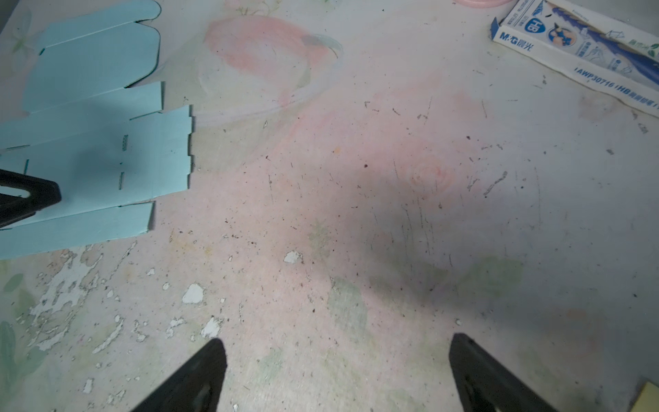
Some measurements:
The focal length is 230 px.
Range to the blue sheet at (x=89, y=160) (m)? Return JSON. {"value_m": 0.28}
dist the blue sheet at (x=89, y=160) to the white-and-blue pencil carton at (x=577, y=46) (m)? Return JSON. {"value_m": 0.51}
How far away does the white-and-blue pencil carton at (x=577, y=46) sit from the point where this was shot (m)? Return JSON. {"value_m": 0.20}
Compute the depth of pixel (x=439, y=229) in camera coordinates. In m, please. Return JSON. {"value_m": 0.20}
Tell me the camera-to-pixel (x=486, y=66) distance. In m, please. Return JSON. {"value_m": 0.22}
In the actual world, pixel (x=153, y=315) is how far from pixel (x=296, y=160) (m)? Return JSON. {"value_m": 0.20}
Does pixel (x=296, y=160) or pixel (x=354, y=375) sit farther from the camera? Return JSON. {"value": "pixel (x=296, y=160)"}
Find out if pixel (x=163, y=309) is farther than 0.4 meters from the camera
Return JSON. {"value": false}
